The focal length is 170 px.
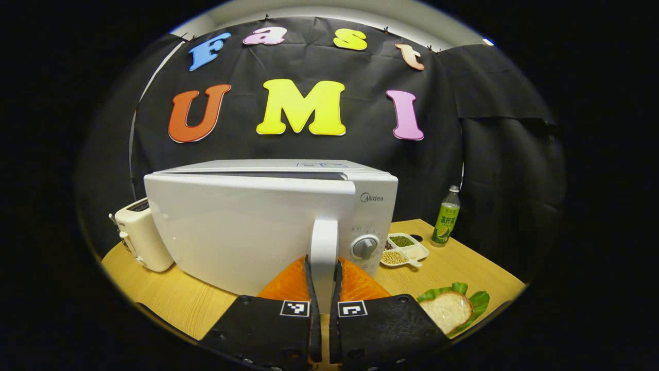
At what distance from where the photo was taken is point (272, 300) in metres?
0.066

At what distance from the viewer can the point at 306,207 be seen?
14.0 centimetres

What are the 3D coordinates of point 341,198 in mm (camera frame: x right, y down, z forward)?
(12, 10, 140)

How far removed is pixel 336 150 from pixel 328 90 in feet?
0.958

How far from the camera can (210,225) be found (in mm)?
144

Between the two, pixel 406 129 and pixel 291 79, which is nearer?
pixel 291 79

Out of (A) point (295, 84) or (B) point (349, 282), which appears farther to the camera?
(A) point (295, 84)

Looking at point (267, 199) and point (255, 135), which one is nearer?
point (267, 199)

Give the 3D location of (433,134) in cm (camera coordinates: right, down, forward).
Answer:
(52.9, -30.5, 65.4)

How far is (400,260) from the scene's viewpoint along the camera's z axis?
12.66 inches

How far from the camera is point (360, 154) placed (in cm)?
61.6

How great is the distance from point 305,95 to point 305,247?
61.9cm

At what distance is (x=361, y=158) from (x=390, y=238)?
0.355 m

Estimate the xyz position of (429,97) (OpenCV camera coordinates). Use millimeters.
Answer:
(545, -552, 622)

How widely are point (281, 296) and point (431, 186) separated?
32.28 inches

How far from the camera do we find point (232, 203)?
0.453 feet

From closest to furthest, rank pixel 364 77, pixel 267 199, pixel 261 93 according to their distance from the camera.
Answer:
pixel 267 199 < pixel 261 93 < pixel 364 77

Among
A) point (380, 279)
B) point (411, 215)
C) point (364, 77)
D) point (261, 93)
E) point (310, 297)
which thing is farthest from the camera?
point (411, 215)

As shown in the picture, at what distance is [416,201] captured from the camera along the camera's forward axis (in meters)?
0.693

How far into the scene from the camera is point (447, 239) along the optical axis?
0.361 m

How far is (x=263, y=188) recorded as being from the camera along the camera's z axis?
0.447ft

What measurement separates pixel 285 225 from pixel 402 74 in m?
0.937

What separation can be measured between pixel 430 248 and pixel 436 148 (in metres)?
0.564
